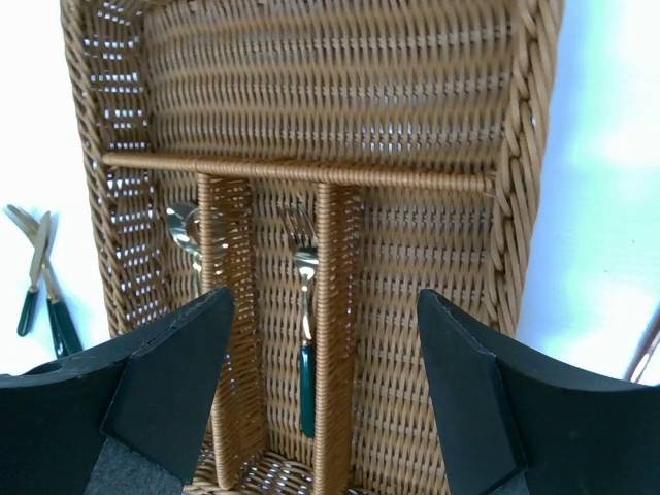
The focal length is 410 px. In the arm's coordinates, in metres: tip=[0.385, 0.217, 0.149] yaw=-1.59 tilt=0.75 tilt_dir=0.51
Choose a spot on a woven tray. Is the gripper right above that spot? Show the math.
Woven tray: at (390, 116)
Where the gripper would land: (413, 233)
Gap right in the picture ≈ -0.017 m
Gap up in the picture ≈ 0.071 m
Picture right, in the arm's axes = (cos(yaw), sin(yaw)) = (cos(-1.59), sin(-1.59)) = (-0.019, -1.000)
Picture up, in the arm's axes = (-sin(yaw), cos(yaw)) = (1.000, -0.019)
Move = gap right · picture right + gap up · picture up = -0.017 · (-0.019, -1.000) + 0.071 · (1.000, -0.019) = (0.071, 0.016) m
New position = tip + move = (0.385, 0.217) + (0.071, 0.016) = (0.456, 0.233) m
Length of the move = √(0.071² + 0.016²) = 0.073 m
Lined up (within 0.02 m)? 0.073 ≥ 0.02, so no
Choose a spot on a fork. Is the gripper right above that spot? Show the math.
Fork: at (301, 237)
Where the gripper would land: (413, 233)
Gap right in the picture ≈ -0.079 m
Gap up in the picture ≈ -0.010 m
Picture right, in the arm's axes = (cos(yaw), sin(yaw)) = (cos(-1.59), sin(-1.59)) = (-0.019, -1.000)
Picture up, in the arm's axes = (-sin(yaw), cos(yaw)) = (1.000, -0.019)
Move = gap right · picture right + gap up · picture up = -0.079 · (-0.019, -1.000) + (-0.010) · (1.000, -0.019) = (-0.008, 0.079) m
New position = tip + move = (0.385, 0.217) + (-0.008, 0.079) = (0.377, 0.296) m
Length of the move = √((-0.008)² + 0.079²) = 0.079 m
Lined up (within 0.02 m)? 0.079 ≥ 0.02, so no
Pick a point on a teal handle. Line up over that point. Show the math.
Teal handle: at (307, 365)
Where the gripper would land: (413, 233)
Gap right in the picture ≈ -0.072 m
Gap up in the picture ≈ -0.104 m
Picture right, in the arm's axes = (cos(yaw), sin(yaw)) = (cos(-1.59), sin(-1.59)) = (-0.019, -1.000)
Picture up, in the arm's axes = (-sin(yaw), cos(yaw)) = (1.000, -0.019)
Move = gap right · picture right + gap up · picture up = -0.072 · (-0.019, -1.000) + (-0.104) · (1.000, -0.019) = (-0.103, 0.074) m
New position = tip + move = (0.385, 0.217) + (-0.103, 0.074) = (0.282, 0.291) m
Length of the move = √((-0.103)² + 0.074²) = 0.127 m
Lined up before moving (within 0.02 m)? 0.127 ≥ 0.02, so no
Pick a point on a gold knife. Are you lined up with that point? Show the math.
Gold knife: at (44, 224)
Where the gripper would land: (413, 233)
Gap right in the picture ≈ -0.385 m
Gap up in the picture ≈ -0.023 m, ignoring height (the point only appears above the landing spot because of the viewpoint)
Picture right, in the arm's axes = (cos(yaw), sin(yaw)) = (cos(-1.59), sin(-1.59)) = (-0.019, -1.000)
Picture up, in the arm's axes = (-sin(yaw), cos(yaw)) = (1.000, -0.019)
Move = gap right · picture right + gap up · picture up = -0.385 · (-0.019, -1.000) + (-0.023) · (1.000, -0.019) = (-0.016, 0.385) m
New position = tip + move = (0.385, 0.217) + (-0.016, 0.385) = (0.369, 0.602) m
Length of the move = √((-0.016)² + 0.385²) = 0.385 m
Lined up (within 0.02 m)? 0.385 ≥ 0.02, so no
